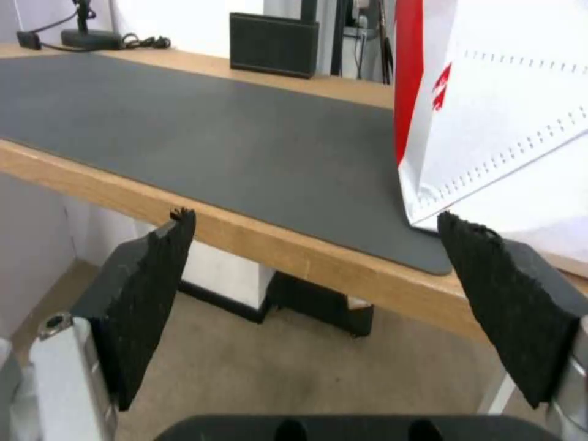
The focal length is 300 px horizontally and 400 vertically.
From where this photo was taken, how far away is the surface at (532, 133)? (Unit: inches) About 7.5 inches.
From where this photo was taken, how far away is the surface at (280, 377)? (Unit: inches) About 45.8 inches.
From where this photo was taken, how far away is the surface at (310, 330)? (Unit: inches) About 52.5 inches.
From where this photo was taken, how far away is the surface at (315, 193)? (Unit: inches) About 11.3 inches.
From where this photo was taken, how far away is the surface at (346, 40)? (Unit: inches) About 71.5 inches.
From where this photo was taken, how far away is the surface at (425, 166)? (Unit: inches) About 8.8 inches.
